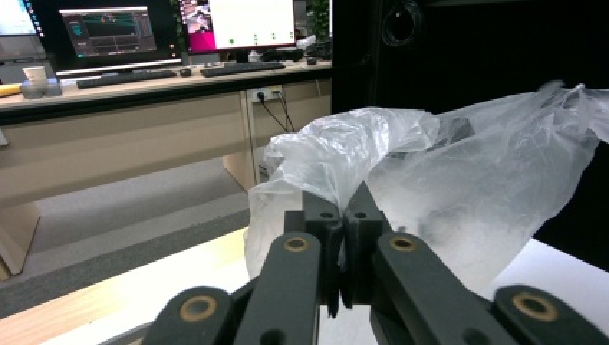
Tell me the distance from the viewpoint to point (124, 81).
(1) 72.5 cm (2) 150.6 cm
2

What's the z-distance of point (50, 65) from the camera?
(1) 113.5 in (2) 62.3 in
2

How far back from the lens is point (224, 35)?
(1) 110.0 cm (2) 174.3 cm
2

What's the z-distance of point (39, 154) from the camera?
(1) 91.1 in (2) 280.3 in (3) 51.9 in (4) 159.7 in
3

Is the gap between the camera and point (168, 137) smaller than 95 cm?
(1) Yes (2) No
2

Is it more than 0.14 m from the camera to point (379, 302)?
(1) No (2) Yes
1

